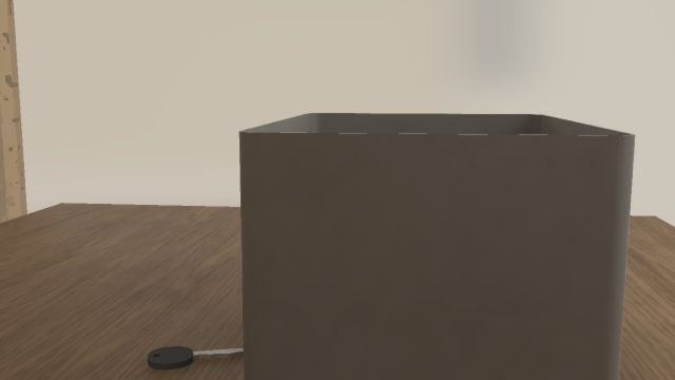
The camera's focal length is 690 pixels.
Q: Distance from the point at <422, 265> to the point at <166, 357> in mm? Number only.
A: 163
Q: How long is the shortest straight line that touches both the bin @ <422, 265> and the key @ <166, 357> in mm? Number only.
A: 12
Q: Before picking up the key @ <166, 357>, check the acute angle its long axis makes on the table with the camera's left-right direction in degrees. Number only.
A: 11
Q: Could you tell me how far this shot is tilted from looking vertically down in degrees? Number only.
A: 81
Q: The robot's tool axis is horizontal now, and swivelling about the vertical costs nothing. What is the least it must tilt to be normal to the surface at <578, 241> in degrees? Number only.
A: 0
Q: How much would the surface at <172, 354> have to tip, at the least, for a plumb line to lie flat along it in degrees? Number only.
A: 90
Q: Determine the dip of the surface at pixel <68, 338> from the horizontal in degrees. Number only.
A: 0
